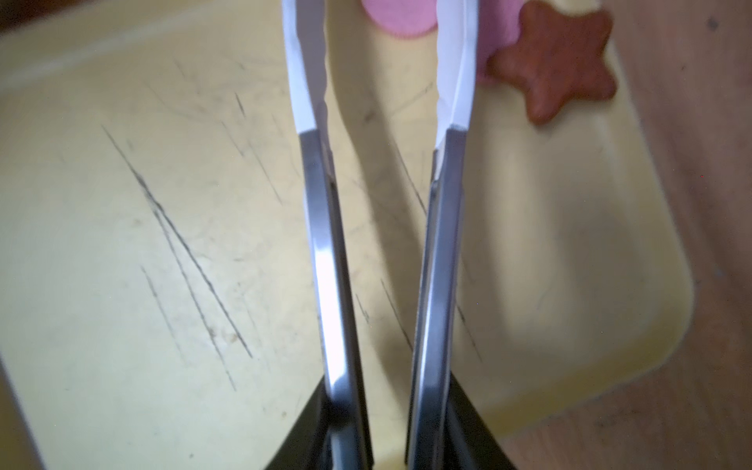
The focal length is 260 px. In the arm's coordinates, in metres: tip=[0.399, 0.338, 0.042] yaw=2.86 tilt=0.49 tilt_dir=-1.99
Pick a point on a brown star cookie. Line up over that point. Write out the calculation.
Brown star cookie: pixel (554, 65)
Spot straight below the gripper: (377, 351)
Error right in the picture ≈ 0.074 m
Error up in the picture ≈ 0.119 m
Picture right, in the arm's axes = (cos(yaw), sin(yaw)) = (cos(2.86), sin(2.86)) = (-0.961, 0.278)
Picture up, in the arm's axes = (-sin(yaw), cos(yaw)) = (-0.278, -0.961)
Move = error right × picture right + error up × picture up = 0.074 × (-0.961, 0.278) + 0.119 × (-0.278, -0.961) = (-0.104, -0.094) m
New position = tip + move = (0.399, 0.338) + (-0.104, -0.094) = (0.295, 0.244) m
Distance to move = √((-0.104)² + (-0.094)²) = 0.140 m
Lined up to begin with (within 0.02 m)? 0.140 ≥ 0.02, so no
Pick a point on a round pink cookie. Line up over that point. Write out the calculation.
Round pink cookie: pixel (405, 18)
Spot straight below the gripper: (377, 351)
Error right in the picture ≈ 0.011 m
Error up in the picture ≈ 0.143 m
Picture right, in the arm's axes = (cos(yaw), sin(yaw)) = (cos(2.86), sin(2.86)) = (-0.961, 0.278)
Picture up, in the arm's axes = (-sin(yaw), cos(yaw)) = (-0.278, -0.961)
Move = error right × picture right + error up × picture up = 0.011 × (-0.961, 0.278) + 0.143 × (-0.278, -0.961) = (-0.050, -0.134) m
New position = tip + move = (0.399, 0.338) + (-0.050, -0.134) = (0.349, 0.204) m
Distance to move = √((-0.050)² + (-0.134)²) = 0.143 m
Lined up to begin with (within 0.02 m)? 0.143 ≥ 0.02, so no
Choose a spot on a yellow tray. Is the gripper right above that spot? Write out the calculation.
Yellow tray: pixel (123, 258)
Spot straight below the gripper: (377, 351)
Error right in the picture ≈ -0.113 m
Error up in the picture ≈ 0.039 m
Picture right, in the arm's axes = (cos(yaw), sin(yaw)) = (cos(2.86), sin(2.86)) = (-0.961, 0.278)
Picture up, in the arm's axes = (-sin(yaw), cos(yaw)) = (-0.278, -0.961)
Move = error right × picture right + error up × picture up = -0.113 × (-0.961, 0.278) + 0.039 × (-0.278, -0.961) = (0.098, -0.069) m
New position = tip + move = (0.399, 0.338) + (0.098, -0.069) = (0.497, 0.269) m
Distance to move = √(0.098² + (-0.069)²) = 0.120 m
Lined up (within 0.02 m)? 0.120 ≥ 0.02, so no
